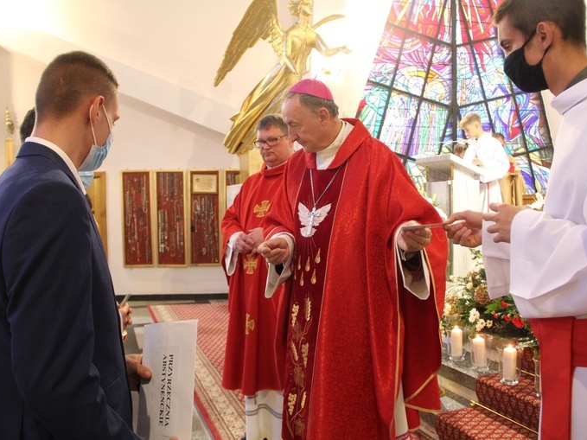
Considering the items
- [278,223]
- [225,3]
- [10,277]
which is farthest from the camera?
[225,3]

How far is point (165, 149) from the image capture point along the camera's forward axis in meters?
9.73

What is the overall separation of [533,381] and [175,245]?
7.40 m

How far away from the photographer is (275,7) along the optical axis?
770 centimetres

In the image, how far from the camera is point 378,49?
368 inches

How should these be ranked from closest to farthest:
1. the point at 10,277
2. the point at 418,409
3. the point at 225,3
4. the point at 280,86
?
the point at 10,277 < the point at 418,409 < the point at 280,86 < the point at 225,3

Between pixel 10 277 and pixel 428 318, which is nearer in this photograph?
pixel 10 277

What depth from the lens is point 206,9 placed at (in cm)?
972

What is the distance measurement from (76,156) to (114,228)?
28.8 feet

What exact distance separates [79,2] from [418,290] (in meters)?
9.44

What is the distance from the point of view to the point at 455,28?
9.71 m

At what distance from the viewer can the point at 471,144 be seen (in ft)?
20.8

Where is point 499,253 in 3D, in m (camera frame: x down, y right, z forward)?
(0.11, 0.66, 1.65)

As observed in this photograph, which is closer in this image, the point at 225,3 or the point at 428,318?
the point at 428,318

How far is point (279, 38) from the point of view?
7867mm

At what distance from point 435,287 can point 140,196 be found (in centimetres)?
825

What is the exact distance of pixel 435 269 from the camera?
86.4 inches

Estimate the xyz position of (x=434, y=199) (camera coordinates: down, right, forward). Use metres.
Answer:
(-0.22, 1.49, 5.41)

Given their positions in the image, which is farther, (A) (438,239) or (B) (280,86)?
(B) (280,86)

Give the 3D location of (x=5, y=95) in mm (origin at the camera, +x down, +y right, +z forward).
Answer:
(-2204, -5095, 9280)

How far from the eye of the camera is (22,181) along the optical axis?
1.13 meters

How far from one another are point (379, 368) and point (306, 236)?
0.73m

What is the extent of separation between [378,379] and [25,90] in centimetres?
930
